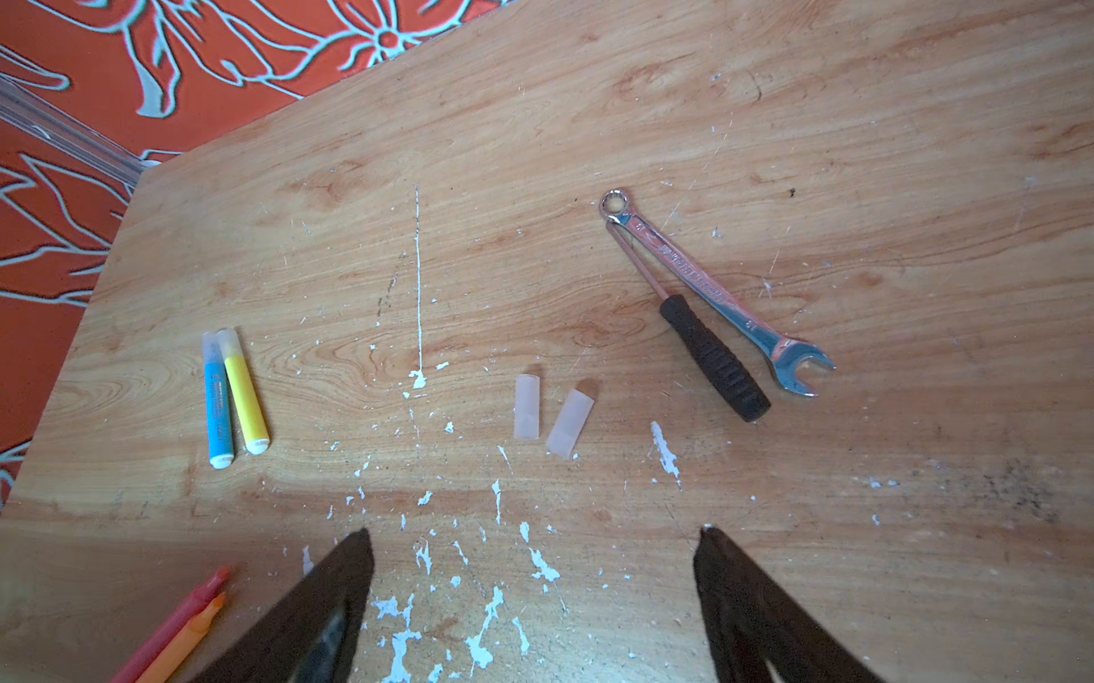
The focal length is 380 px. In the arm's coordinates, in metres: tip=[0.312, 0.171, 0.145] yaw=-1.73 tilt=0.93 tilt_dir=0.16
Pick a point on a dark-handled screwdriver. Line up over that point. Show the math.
Dark-handled screwdriver: pixel (710, 354)
Where the gripper would land: (625, 522)
Error right in the image ≈ 0.055 m
Error up in the image ≈ 0.076 m
Image right, in the arm's axes = (cos(yaw), sin(yaw)) = (cos(-1.73), sin(-1.73)) = (-0.159, -0.987)
Image up, in the arm's axes = (-sin(yaw), cos(yaw)) = (0.987, -0.159)
Move = error right × image right + error up × image up = 0.055 × (-0.159, -0.987) + 0.076 × (0.987, -0.159) = (0.066, -0.066) m
New position = tip + move = (0.312, 0.171) + (0.066, -0.066) = (0.378, 0.105) m
Length of the move = √(0.066² + (-0.066)²) = 0.093 m
Already lined up (within 0.02 m)? 0.093 ≥ 0.02, so no
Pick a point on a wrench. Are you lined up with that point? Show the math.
Wrench: pixel (717, 296)
Where the gripper would land: (625, 522)
Error right in the image ≈ 0.064 m
Error up in the image ≈ 0.112 m
Image right, in the arm's axes = (cos(yaw), sin(yaw)) = (cos(-1.73), sin(-1.73)) = (-0.159, -0.987)
Image up, in the arm's axes = (-sin(yaw), cos(yaw)) = (0.987, -0.159)
Move = error right × image right + error up × image up = 0.064 × (-0.159, -0.987) + 0.112 × (0.987, -0.159) = (0.100, -0.081) m
New position = tip + move = (0.312, 0.171) + (0.100, -0.081) = (0.412, 0.090) m
Length of the move = √(0.100² + (-0.081)²) = 0.129 m
Lined up (within 0.02 m)? 0.129 ≥ 0.02, so no
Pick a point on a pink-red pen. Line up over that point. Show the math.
Pink-red pen: pixel (177, 621)
Where the gripper would land: (625, 522)
Error right in the image ≈ -0.327 m
Error up in the image ≈ -0.063 m
Image right, in the arm's axes = (cos(yaw), sin(yaw)) = (cos(-1.73), sin(-1.73)) = (-0.159, -0.987)
Image up, in the arm's axes = (-sin(yaw), cos(yaw)) = (0.987, -0.159)
Move = error right × image right + error up × image up = -0.327 × (-0.159, -0.987) + (-0.063) × (0.987, -0.159) = (-0.010, 0.333) m
New position = tip + move = (0.312, 0.171) + (-0.010, 0.333) = (0.302, 0.504) m
Length of the move = √((-0.010)² + 0.333²) = 0.333 m
Already lined up (within 0.02 m)? 0.333 ≥ 0.02, so no
